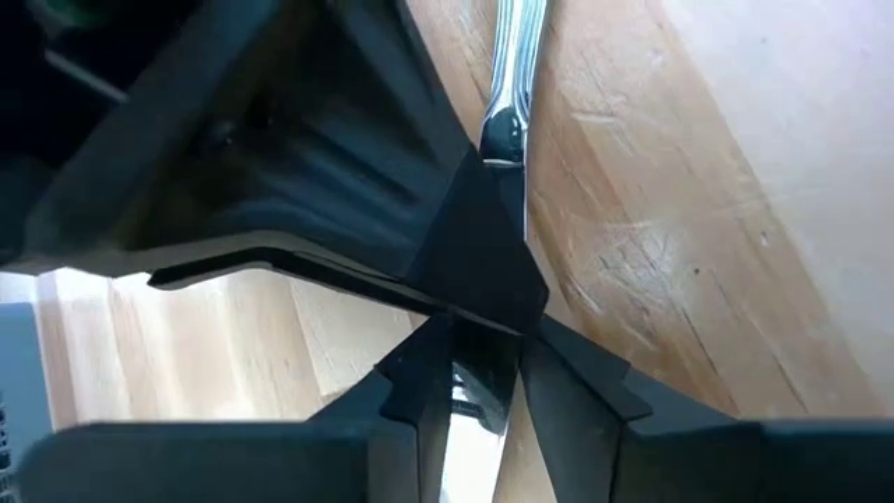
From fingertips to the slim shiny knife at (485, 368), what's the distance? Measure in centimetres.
roughly 1.0 centimetres
